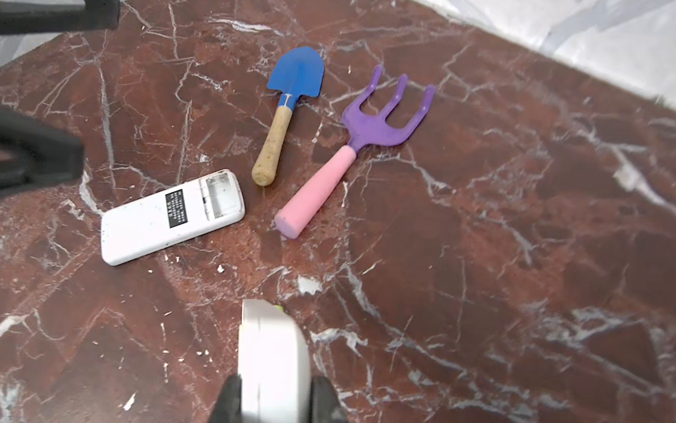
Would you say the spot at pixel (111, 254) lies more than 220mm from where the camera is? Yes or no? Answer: Yes.
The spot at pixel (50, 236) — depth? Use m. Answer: 0.317m.
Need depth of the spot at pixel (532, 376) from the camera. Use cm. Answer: 28.3cm.
